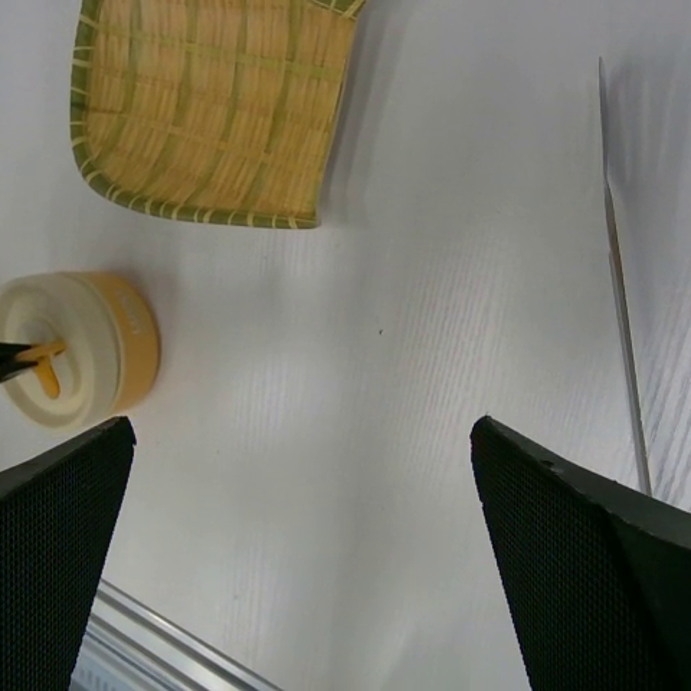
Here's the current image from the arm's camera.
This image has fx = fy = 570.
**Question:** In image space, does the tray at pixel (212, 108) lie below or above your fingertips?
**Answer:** Above.

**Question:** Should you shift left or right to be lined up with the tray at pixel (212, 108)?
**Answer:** Left.

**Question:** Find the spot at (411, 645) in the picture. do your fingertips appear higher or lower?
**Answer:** Higher.

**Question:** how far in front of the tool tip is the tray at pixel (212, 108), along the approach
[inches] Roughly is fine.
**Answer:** 11 in.

